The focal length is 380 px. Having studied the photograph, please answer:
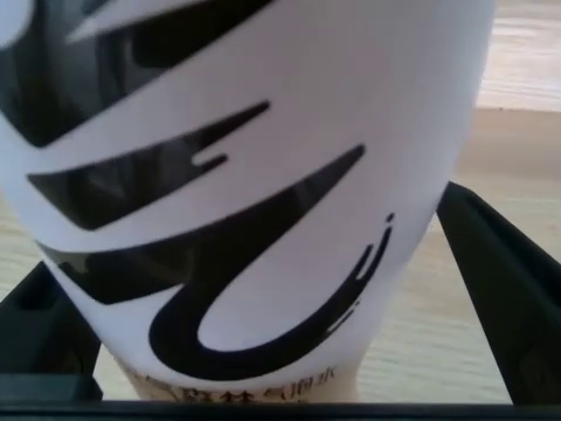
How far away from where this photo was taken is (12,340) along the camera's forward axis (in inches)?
2.54

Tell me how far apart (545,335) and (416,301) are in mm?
119

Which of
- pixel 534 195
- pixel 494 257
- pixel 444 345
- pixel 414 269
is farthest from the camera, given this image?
pixel 534 195

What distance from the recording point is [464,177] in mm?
276

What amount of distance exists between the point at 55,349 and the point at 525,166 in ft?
1.029

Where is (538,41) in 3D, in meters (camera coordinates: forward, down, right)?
(0.314, -0.137, 0.208)

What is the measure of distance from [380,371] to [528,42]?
0.990ft

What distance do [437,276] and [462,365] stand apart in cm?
5.0

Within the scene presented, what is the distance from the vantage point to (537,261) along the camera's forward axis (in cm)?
8.8

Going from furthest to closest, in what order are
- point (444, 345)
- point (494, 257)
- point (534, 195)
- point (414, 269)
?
point (534, 195), point (414, 269), point (444, 345), point (494, 257)

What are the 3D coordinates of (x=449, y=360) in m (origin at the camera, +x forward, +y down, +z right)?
(0.167, 0.065, 0.073)

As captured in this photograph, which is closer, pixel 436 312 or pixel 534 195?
pixel 436 312

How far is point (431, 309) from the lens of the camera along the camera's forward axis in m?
0.187

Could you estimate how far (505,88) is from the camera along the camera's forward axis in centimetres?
34.2

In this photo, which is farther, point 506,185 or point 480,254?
point 506,185

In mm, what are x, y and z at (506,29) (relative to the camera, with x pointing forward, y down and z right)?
(314, -147, 183)

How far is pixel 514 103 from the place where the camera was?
34.8 cm

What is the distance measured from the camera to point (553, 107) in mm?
343

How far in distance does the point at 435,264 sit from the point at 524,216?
0.257 ft

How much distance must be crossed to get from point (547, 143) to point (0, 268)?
39.5cm

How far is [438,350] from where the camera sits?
17.1 cm

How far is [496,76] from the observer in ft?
1.108
